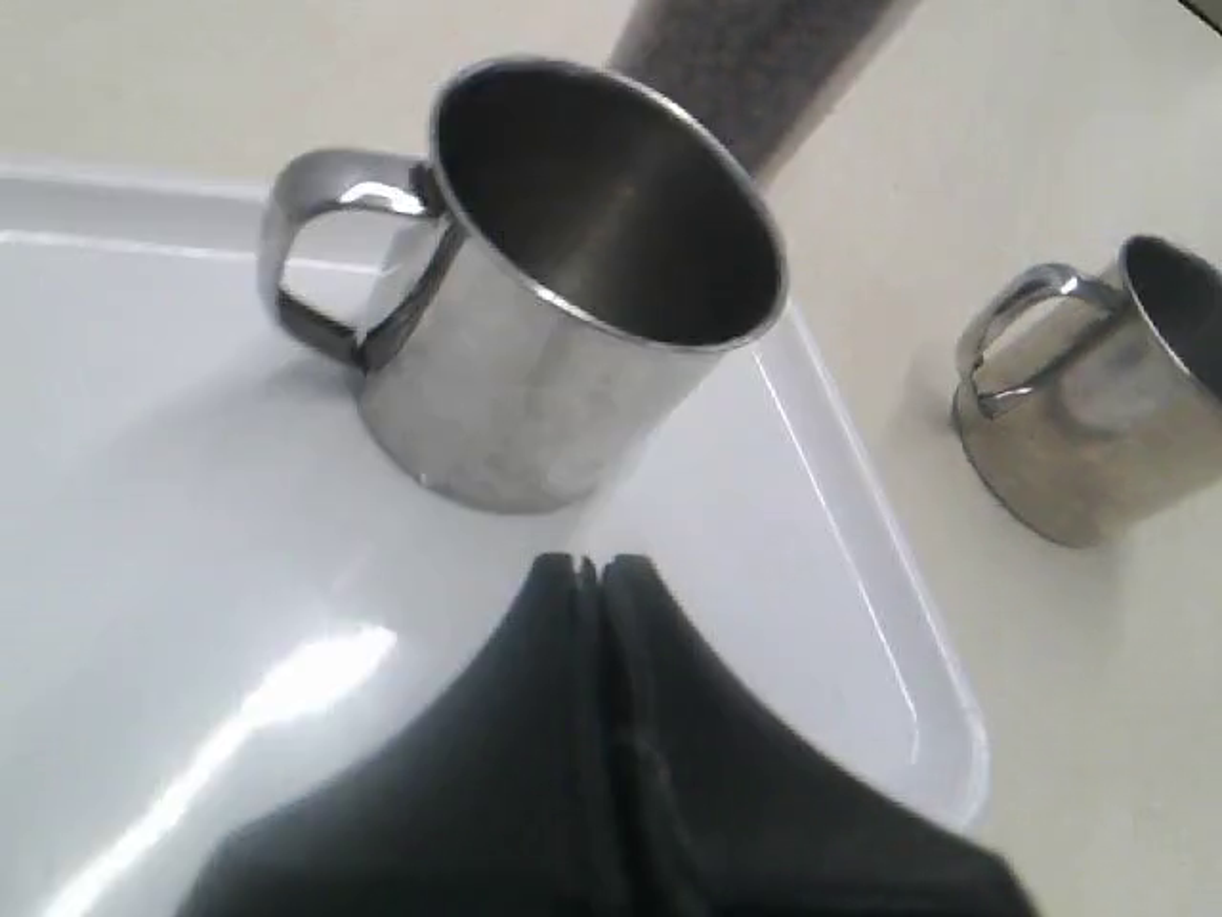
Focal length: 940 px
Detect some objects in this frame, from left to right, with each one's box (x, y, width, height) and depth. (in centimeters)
- white tray: [0, 168, 987, 749], 20.5 cm
- stainless steel mug: [258, 59, 529, 453], 24.9 cm
- stainless steel mug: [955, 235, 267, 311], 30.6 cm

